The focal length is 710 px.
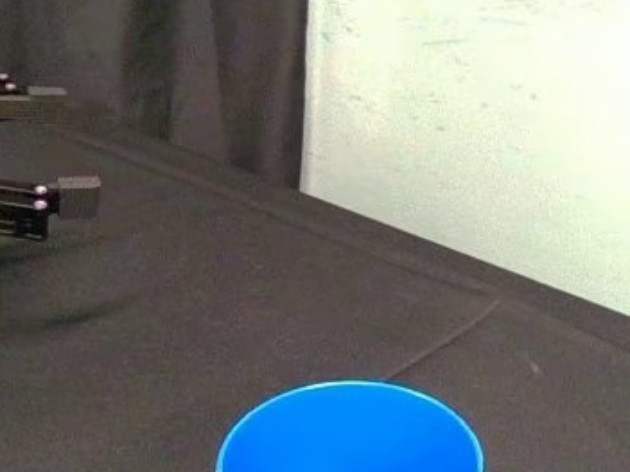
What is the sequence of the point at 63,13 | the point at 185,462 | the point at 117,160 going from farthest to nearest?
the point at 63,13
the point at 117,160
the point at 185,462

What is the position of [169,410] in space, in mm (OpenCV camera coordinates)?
(-65, 78, 310)

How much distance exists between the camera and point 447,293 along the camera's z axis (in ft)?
1.41

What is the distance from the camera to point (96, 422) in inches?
11.75

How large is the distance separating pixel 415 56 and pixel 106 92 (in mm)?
349

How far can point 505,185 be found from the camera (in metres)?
0.77

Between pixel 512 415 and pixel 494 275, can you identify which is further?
pixel 494 275

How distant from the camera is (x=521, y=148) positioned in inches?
29.42

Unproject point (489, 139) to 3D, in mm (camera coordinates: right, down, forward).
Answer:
(183, -101, 768)

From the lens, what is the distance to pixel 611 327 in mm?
399

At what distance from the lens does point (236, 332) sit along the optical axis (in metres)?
0.37

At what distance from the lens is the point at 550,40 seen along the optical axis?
70.1 cm

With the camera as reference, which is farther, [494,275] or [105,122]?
[105,122]

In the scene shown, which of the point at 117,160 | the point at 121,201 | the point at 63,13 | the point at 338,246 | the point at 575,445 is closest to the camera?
the point at 575,445

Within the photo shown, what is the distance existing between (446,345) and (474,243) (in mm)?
454

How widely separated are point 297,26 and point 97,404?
0.64 m

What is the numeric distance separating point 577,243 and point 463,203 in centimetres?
13.3

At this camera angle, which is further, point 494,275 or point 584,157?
point 584,157

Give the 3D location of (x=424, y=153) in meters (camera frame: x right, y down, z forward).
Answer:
(0.124, -0.093, 0.827)

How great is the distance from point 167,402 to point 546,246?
1.778 feet

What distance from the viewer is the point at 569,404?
0.33 metres

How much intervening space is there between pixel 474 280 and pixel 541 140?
0.33 m

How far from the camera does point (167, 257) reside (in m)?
0.46
